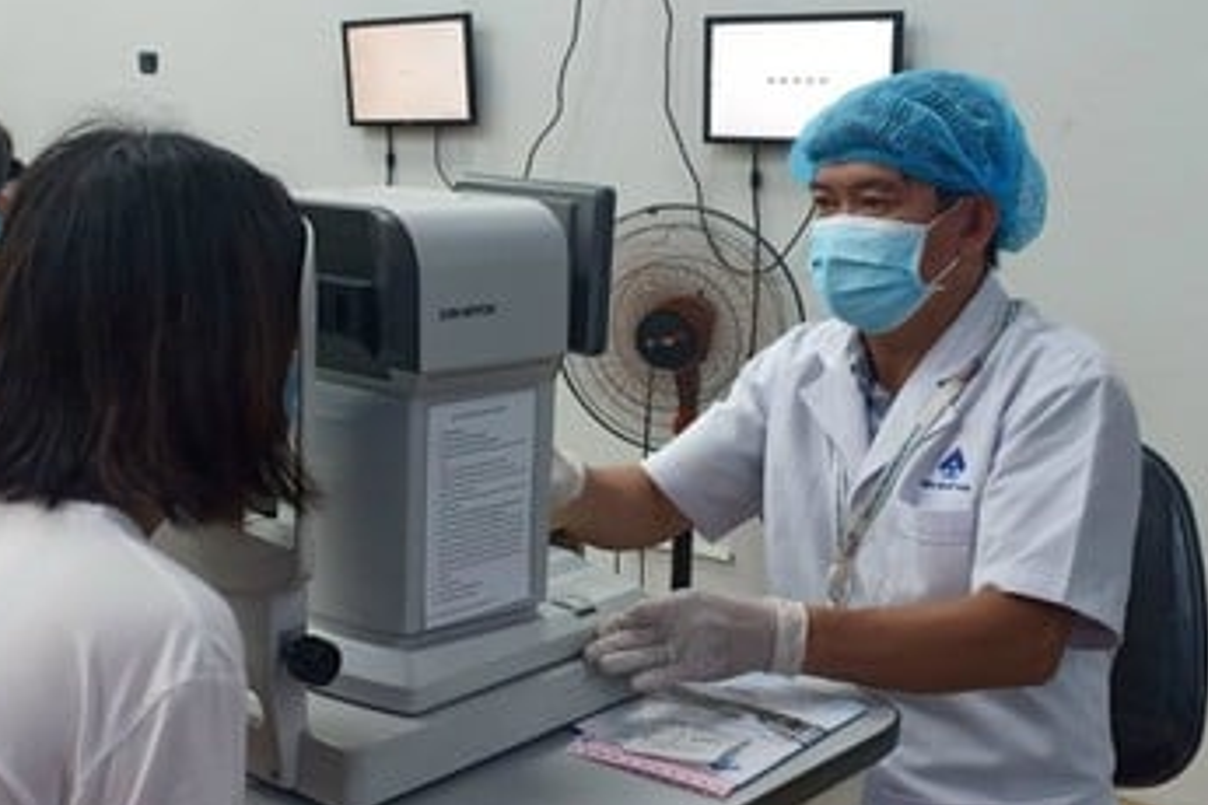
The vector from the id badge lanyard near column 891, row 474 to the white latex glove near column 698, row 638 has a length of 0.36 metres.
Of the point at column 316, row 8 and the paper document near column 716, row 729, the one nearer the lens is the paper document near column 716, row 729.
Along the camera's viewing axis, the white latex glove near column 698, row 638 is 2.16 metres out.
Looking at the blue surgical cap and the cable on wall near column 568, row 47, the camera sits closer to the blue surgical cap.
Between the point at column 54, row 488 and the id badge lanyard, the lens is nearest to the point at column 54, row 488.
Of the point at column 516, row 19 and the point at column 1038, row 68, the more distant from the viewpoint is the point at column 516, row 19.
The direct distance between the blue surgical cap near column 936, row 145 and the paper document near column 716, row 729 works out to 0.66 metres.
